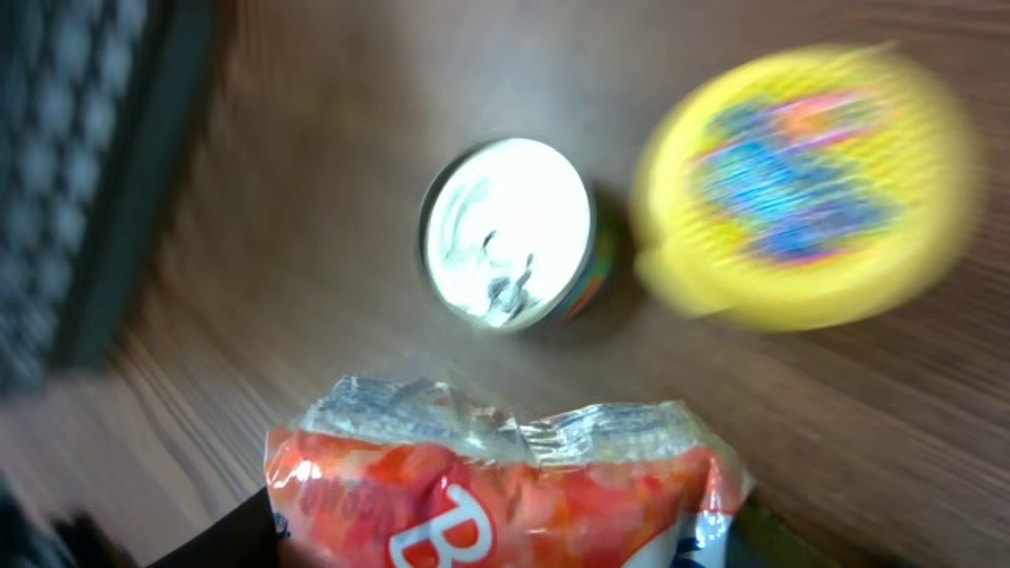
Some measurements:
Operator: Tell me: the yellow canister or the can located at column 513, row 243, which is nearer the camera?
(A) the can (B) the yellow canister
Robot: B
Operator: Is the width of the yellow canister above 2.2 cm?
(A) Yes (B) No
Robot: A
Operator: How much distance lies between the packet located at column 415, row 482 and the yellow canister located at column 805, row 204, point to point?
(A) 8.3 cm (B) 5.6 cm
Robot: A
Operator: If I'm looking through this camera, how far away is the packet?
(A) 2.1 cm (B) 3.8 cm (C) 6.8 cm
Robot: C
